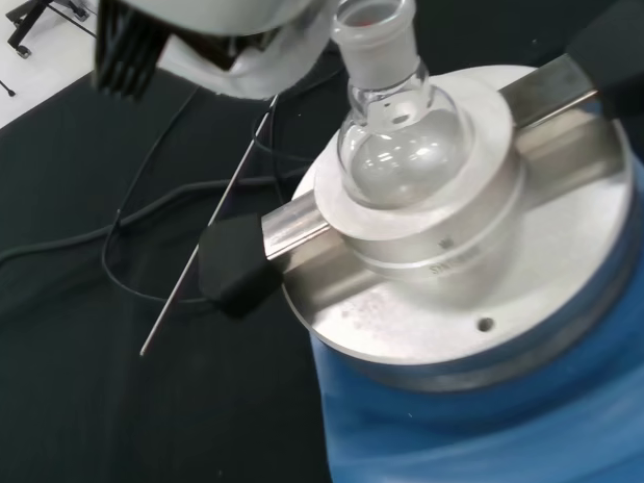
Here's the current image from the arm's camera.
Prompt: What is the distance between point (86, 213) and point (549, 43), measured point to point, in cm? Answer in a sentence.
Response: They're about 38.7 cm apart.

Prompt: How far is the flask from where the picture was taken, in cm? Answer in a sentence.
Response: It's 20.6 cm away.

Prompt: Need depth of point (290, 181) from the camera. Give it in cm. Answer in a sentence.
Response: It's about 44.7 cm away.

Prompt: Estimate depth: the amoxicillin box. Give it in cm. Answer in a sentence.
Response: The camera can't see the amoxicillin box from here.

